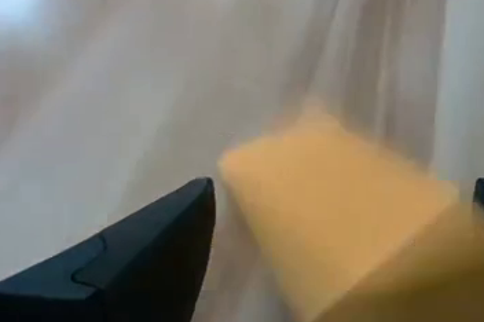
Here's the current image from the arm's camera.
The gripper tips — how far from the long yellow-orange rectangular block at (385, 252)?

About 0.026 m.

